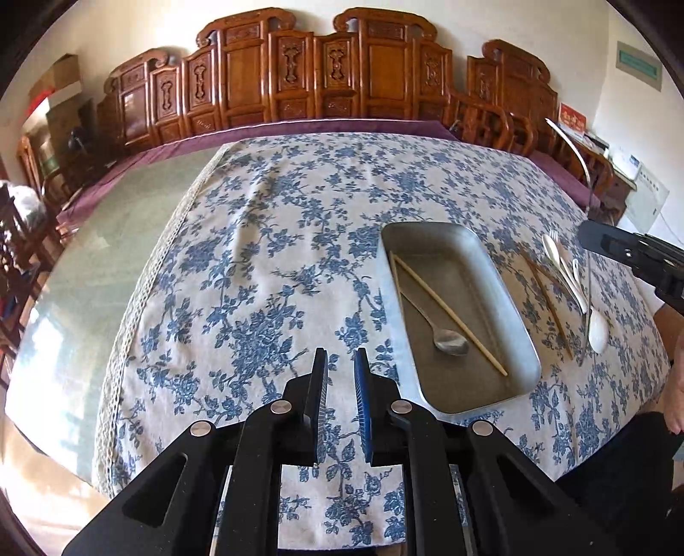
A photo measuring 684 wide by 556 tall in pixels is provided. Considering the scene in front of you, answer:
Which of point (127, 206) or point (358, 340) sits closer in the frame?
point (358, 340)

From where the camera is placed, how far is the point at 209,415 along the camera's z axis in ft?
0.653

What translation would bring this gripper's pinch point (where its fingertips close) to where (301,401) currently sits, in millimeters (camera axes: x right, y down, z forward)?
(-14, 4, -45)

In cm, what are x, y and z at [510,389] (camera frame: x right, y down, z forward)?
(17.1, 10.0, 21.3)

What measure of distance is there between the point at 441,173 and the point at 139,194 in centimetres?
69.5

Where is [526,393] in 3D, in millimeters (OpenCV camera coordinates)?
(161, 89, 176)

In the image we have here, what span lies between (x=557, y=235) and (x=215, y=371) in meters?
0.606

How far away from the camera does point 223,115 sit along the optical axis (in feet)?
3.351

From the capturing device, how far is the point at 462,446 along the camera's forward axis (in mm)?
61

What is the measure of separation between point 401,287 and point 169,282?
295 millimetres

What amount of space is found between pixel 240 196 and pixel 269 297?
0.239 m

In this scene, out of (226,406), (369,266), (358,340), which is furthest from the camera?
(369,266)

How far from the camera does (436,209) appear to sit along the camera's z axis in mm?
397

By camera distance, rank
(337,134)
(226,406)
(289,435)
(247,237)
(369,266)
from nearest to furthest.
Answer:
(289,435) < (226,406) < (369,266) < (247,237) < (337,134)

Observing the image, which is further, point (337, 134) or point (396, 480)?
point (337, 134)

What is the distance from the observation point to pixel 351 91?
1.006 m

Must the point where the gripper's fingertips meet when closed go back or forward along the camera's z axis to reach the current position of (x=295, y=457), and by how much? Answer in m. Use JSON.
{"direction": "back", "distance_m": 0.064}

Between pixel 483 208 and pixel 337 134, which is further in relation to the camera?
pixel 337 134

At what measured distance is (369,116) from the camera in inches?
43.02

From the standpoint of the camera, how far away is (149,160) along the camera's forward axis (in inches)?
35.28

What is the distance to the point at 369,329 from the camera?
26.0 cm

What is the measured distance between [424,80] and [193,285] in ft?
4.541

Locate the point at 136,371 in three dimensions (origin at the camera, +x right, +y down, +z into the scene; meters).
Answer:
(-0.226, 0.089, 0.215)

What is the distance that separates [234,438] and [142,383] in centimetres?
22.9

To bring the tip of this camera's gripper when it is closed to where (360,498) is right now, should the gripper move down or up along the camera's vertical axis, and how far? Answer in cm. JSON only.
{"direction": "down", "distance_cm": 13.0}

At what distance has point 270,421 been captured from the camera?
2.84 inches

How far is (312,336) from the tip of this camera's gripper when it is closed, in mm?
129
